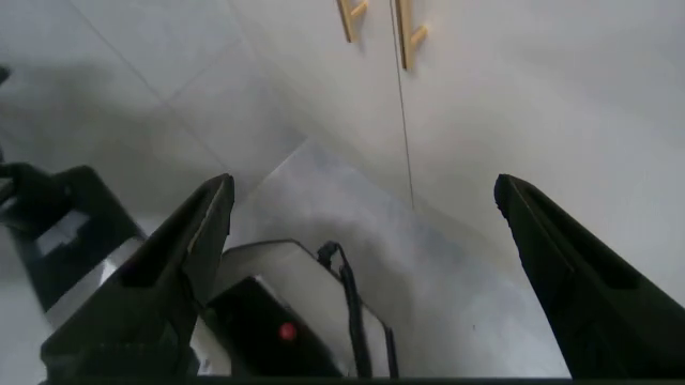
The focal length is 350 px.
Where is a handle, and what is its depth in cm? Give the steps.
Position in the image: (410, 37)
Edges: (400, 35), (426, 32)
Size in the image = √((426 − 400)² + (35 − 32)²) = 26 px
Real size ≈ 2.4 cm
Depth = focal length × real size ÷ size in the image = 350 × 2.4 ÷ 26 = 32.3 cm
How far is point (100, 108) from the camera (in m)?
0.633
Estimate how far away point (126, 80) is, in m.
0.629
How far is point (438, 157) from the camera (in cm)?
51.7
